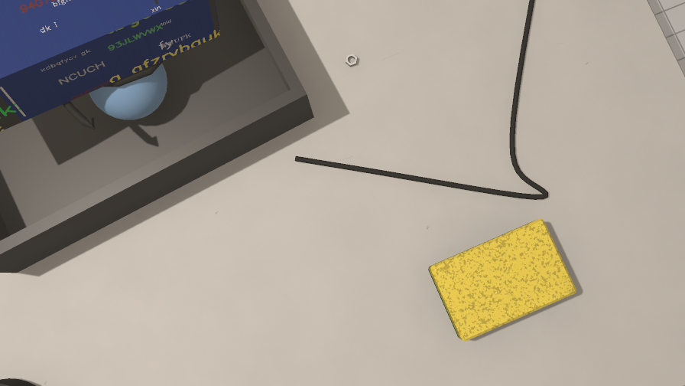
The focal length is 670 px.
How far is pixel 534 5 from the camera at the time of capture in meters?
0.611

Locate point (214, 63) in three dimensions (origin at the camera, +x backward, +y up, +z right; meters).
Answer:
(-0.611, 0.118, -0.118)

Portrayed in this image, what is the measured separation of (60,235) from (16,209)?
77 mm

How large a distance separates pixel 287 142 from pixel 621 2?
330 mm

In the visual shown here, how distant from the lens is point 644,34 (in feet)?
1.981

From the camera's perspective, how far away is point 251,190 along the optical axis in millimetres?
597

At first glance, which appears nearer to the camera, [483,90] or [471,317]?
[471,317]

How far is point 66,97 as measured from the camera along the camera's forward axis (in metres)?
0.521

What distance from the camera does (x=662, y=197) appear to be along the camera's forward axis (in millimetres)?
584

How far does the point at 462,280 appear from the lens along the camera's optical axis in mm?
556

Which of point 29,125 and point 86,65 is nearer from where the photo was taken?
point 86,65

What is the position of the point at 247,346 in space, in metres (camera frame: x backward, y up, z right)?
(-0.579, -0.133, -0.083)

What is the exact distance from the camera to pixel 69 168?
1.976ft

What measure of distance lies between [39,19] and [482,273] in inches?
15.50

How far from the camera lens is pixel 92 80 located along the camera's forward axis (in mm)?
520

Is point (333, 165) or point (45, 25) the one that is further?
point (333, 165)

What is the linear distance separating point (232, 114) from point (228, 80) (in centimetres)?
3.2

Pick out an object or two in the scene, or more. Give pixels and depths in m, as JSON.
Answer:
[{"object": "sponge", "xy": [501, 279], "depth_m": 0.555}]
